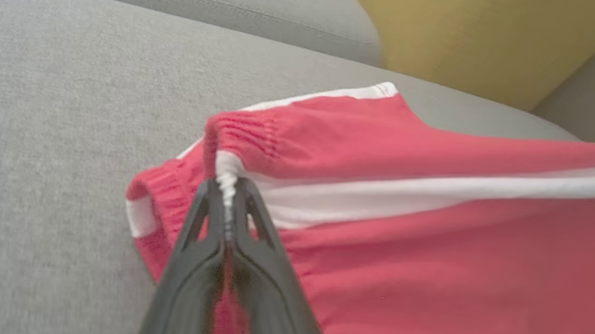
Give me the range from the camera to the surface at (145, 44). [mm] around 293 millimetres
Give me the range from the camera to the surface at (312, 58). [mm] around 410 millimetres
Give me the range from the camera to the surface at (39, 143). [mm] around 185 millimetres
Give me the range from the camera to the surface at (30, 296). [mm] around 141 millimetres
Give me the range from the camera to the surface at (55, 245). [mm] around 158 millimetres
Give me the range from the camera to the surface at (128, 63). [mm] around 264 millimetres
